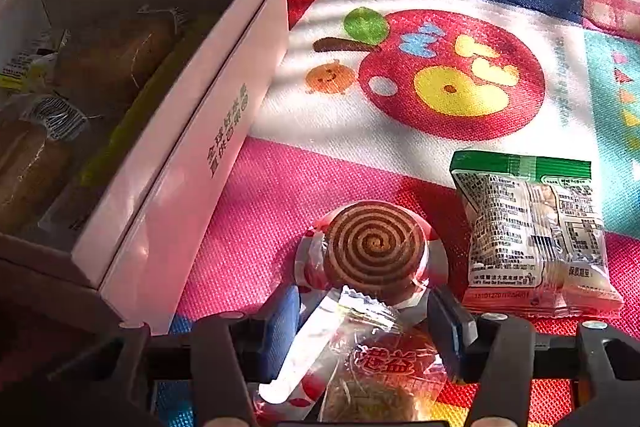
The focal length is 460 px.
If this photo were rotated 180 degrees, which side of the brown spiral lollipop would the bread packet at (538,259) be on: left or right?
Left.
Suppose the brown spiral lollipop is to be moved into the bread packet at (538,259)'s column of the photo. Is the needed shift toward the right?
Yes.
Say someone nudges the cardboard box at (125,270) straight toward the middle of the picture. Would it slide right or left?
Right.
